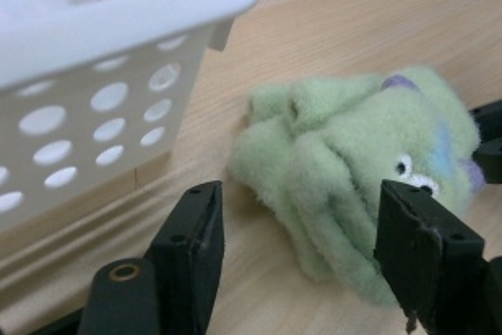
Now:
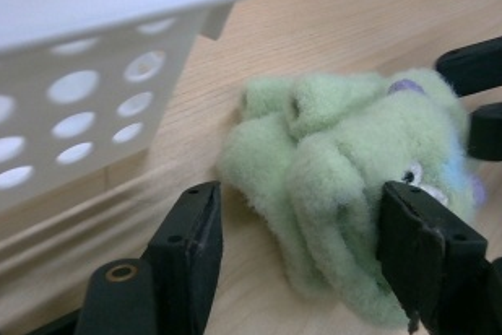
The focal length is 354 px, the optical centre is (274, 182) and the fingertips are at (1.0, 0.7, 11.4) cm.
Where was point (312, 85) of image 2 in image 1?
[308, 88]
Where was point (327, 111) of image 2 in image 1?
[323, 110]
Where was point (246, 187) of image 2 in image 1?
[254, 183]
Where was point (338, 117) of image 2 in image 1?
[332, 115]
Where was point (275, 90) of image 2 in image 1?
[278, 95]
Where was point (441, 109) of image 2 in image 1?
[431, 102]
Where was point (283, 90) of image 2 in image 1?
[285, 94]
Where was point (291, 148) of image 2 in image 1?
[291, 146]
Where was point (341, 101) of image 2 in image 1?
[336, 101]
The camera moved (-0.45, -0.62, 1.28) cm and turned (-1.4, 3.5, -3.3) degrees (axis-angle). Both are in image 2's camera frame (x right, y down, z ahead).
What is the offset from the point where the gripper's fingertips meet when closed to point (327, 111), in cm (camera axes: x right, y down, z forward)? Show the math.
In image 1: (323, 110)
Lens distortion: small
Corrected for the turn = (323, 110) rotated by (1.4, -3.5, 3.3) degrees = (306, 104)
Parallax in x = 306 − 327 = -21 px
Pixels from centre = 306 − 274 = 32 px
Depth = (focal length × move right − pixels from centre × move ahead) ÷ parallax = (354 × (-0.45) − 32 × 1.28) ÷ (-21) = (-159.3 − 40.96) ÷ (-21) = -200.26 ÷ (-21) = 9.5 cm
Right of the camera = (x − centre x) × depth ÷ focal length = (327 − 274) × 9.5 ÷ 354 = 1.4 cm
Down from the camera = (y − centre y) × depth ÷ focal length = (111 − 182) × 9.5 ÷ 354 = -1.9 cm
Offset = (right, down, depth) − fingertips = (1.4, -1.9, 9.5) − (1.0, 0.7, 11.4) = (0.4, -2.6, -1.9) cm
Between the fingers? no
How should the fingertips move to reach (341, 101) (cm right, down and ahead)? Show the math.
In image 1: (336, 101)
Lens distortion: small
Corrected for the turn = (336, 101) rotated by (1.4, -3.5, 3.3) degrees = (319, 96)
Parallax in x = 319 − 341 = -22 px
Pixels from centre = 319 − 274 = 45 px
Depth = (focal length × move right − pixels from centre × move ahead) ÷ parallax = (354 × (-0.45) − 45 × 1.28) ÷ (-22) = (-159.3 − 57.6) ÷ (-22) = -216.9 ÷ (-22) = 9.9 cm
Right of the camera = (x − centre x) × depth ÷ focal length = (341 − 274) × 9.9 ÷ 354 = 1.9 cm
Down from the camera = (y − centre y) × depth ÷ focal length = (101 − 182) × 9.9 ÷ 354 = -2.3 cm
Offset = (right, down, depth) − fingertips = (1.9, -2.3, 9.9) − (1.0, 0.7, 11.4) = (0.9, -3.0, -1.5) cm
Between the fingers? no
